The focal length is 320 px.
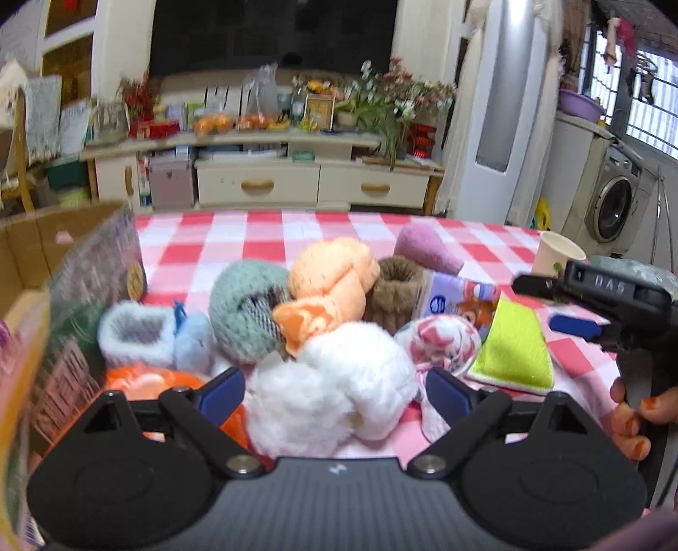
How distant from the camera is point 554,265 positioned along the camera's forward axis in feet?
1.044

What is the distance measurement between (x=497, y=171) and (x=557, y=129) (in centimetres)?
74.7

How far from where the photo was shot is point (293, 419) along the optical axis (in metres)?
0.156

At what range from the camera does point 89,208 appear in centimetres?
22.6

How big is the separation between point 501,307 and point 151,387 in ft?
1.039

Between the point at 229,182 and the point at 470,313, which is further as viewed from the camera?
the point at 229,182

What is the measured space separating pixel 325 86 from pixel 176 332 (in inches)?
58.59

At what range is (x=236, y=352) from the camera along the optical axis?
0.710 ft

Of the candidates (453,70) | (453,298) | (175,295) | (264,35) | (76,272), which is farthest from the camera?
(453,70)

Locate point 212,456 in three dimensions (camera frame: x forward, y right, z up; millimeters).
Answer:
(61, -28, -36)

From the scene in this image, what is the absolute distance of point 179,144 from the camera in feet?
3.511

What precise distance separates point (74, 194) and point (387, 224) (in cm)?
153.6

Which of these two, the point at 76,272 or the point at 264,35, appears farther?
the point at 264,35

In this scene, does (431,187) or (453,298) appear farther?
(431,187)

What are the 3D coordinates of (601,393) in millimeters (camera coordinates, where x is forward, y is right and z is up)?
(233, 276, -100)

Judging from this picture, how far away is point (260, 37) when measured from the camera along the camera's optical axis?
1.040 meters

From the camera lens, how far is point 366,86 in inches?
49.51

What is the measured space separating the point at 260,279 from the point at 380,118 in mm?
1350

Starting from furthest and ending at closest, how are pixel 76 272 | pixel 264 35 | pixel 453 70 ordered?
pixel 453 70 → pixel 264 35 → pixel 76 272

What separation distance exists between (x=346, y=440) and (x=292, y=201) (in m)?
1.254

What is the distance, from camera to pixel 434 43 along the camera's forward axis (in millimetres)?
1193

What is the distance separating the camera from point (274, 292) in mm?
241

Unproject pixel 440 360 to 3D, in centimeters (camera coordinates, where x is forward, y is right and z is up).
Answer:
(20.6, 7.0, -4.3)
